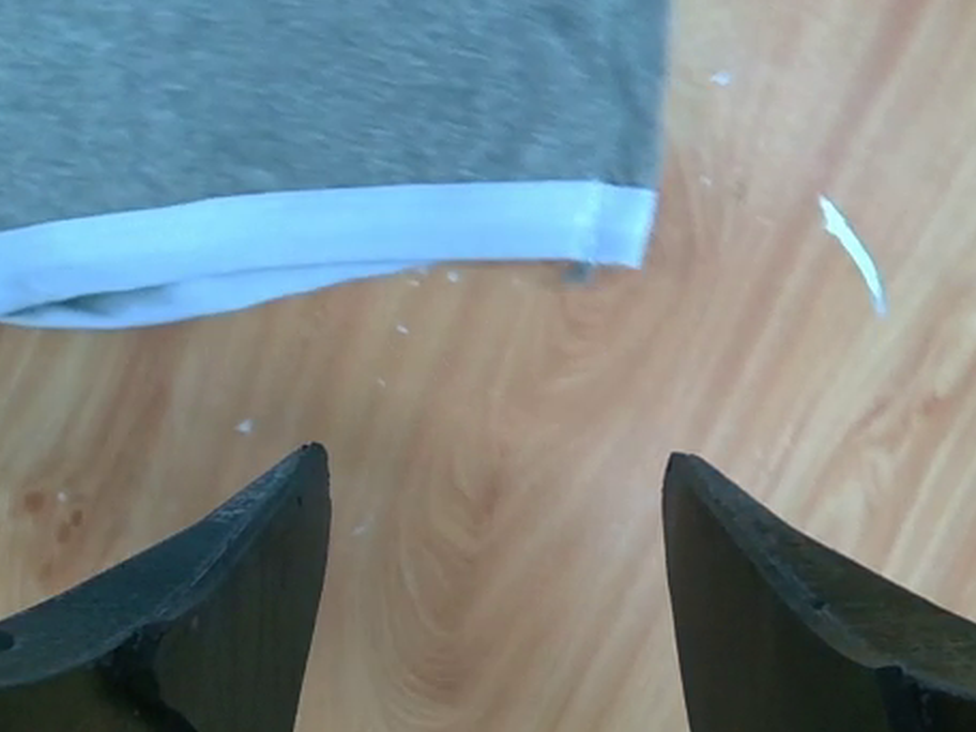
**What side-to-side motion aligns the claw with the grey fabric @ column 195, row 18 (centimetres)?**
Around 6.8 centimetres to the left.

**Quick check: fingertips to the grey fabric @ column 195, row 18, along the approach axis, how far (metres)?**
That'd be 0.110 metres.

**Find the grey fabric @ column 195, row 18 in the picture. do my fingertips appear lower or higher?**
The fingertips are lower in the picture.

